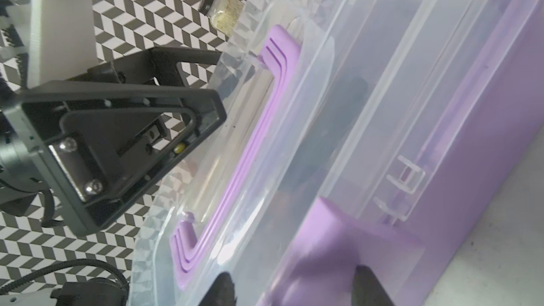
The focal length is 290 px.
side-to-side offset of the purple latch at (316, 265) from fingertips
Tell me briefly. 0.4 inches right to line up with the purple latch at (316, 265).
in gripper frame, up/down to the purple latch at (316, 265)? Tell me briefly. Should be 0.4 inches up.
